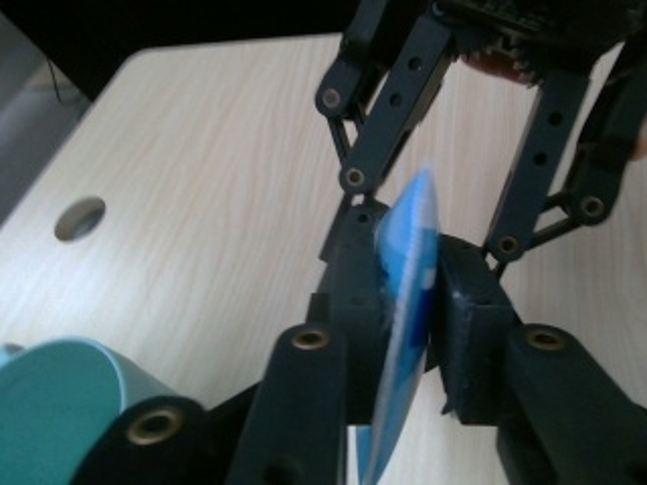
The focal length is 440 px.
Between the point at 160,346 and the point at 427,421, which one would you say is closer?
the point at 427,421

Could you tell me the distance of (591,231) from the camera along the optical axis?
0.271 metres

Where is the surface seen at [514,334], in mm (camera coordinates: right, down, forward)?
(31, 15, 68)

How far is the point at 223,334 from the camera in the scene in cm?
30.7

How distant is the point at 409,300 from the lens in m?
0.076

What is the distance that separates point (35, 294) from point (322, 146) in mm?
266

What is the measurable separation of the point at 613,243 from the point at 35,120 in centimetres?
205.9

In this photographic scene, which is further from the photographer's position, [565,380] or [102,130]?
[102,130]

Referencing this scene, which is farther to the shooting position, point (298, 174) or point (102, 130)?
point (102, 130)

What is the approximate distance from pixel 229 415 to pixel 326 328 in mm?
19

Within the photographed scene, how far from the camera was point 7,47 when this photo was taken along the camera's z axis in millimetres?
1790

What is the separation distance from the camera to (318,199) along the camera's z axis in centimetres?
35.1

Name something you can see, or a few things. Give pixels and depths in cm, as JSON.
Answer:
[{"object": "cup", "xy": [23, 415], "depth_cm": 22.5}]

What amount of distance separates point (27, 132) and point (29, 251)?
1.655 meters

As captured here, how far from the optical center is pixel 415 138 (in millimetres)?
360

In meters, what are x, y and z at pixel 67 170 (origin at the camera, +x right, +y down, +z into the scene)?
(-0.255, -0.072, 0.461)

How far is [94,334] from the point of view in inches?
13.34

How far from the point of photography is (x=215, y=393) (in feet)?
0.932
